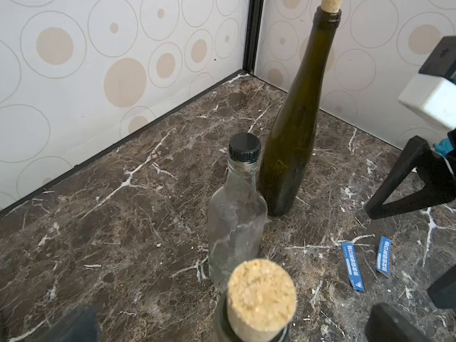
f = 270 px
Q: sideways move needed to align with the black cap located at column 244, row 143? (Unit: cm)
A: 1.1cm to the right
Q: Work out how far the gripper fingertips are from the cork located at column 260, row 289. (Unit: cm)
A: Roughly 1.6cm
Q: how far do I still have to push forward to be even with the black cap located at column 244, row 143
(Unit: cm)
A: Roughly 15.8cm
Q: How big is the gap between the gripper tips and the bottle located at column 236, row 206? (Unit: cm)
A: Roughly 18.4cm
